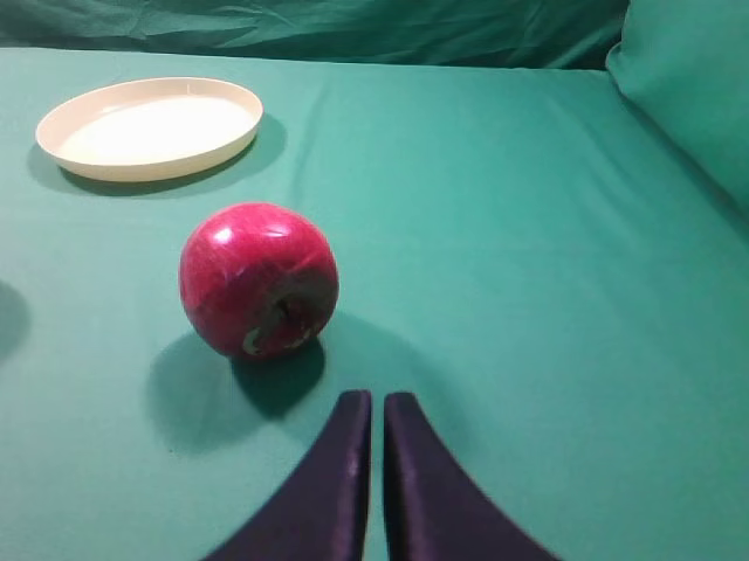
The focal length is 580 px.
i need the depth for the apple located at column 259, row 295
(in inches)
The depth is 10.4 in.
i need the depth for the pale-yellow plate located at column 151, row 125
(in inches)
The depth is 20.8 in.
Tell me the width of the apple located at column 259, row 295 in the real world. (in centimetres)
Somewhere near 7.7 cm.
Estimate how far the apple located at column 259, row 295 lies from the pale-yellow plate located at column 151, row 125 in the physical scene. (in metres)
Straight line: 0.336 m.
